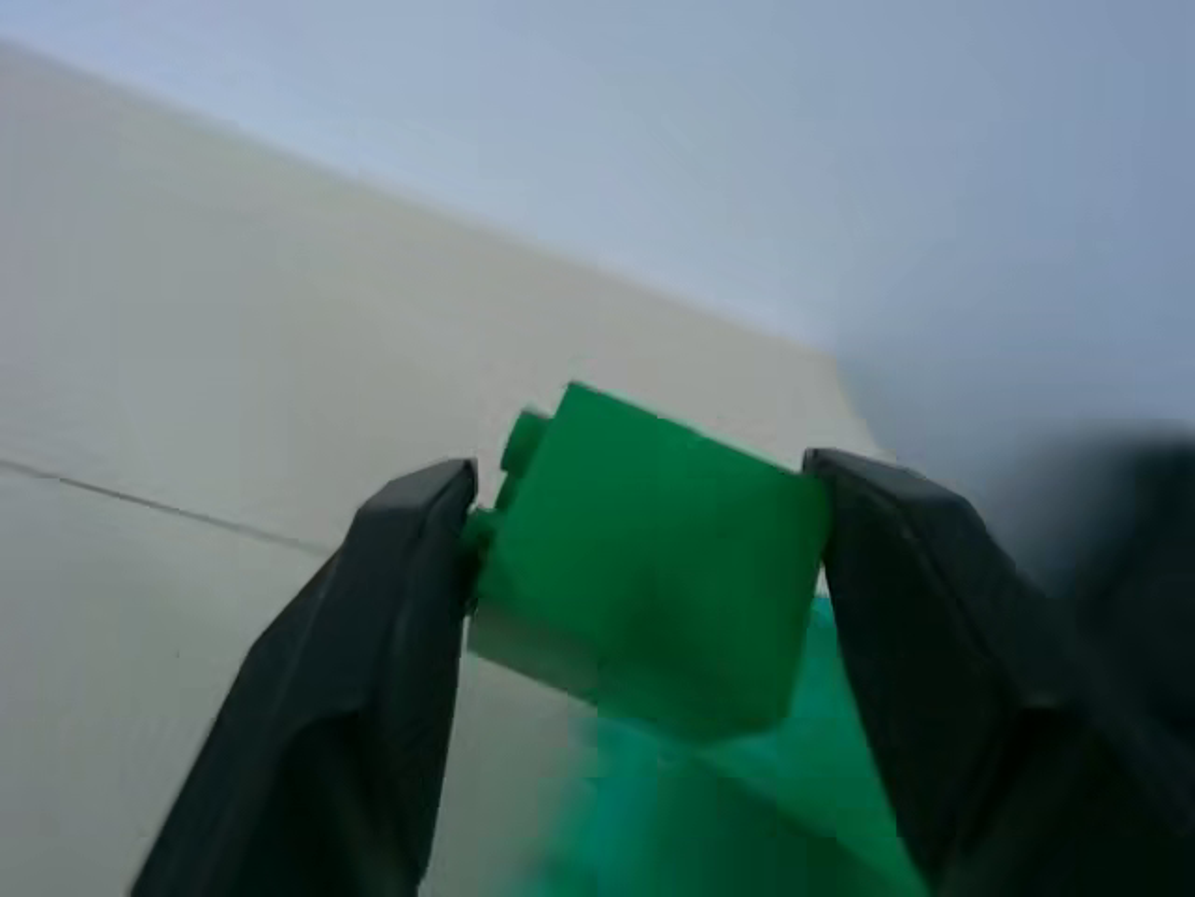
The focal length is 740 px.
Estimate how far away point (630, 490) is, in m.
0.090
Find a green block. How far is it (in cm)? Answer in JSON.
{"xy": [652, 569], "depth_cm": 8.8}
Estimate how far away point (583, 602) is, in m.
0.086
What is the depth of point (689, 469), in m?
0.092
